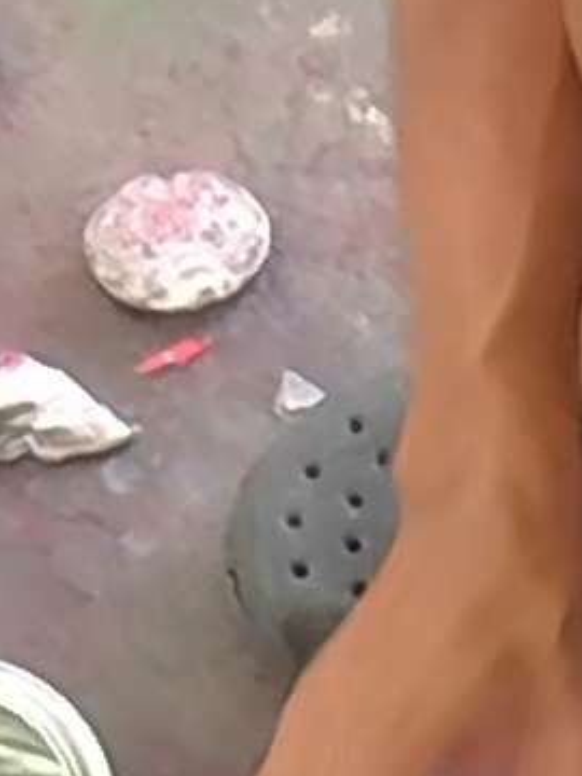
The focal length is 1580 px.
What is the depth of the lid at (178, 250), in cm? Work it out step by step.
Opposite edges: (83, 242), (272, 242)
True size: about 8.2 cm
Apparent size = 272 - 83 = 189 px
Distance from the camera = focal length * true size / apparent size = 1580 * 8.2 / 189 = 68.6 cm
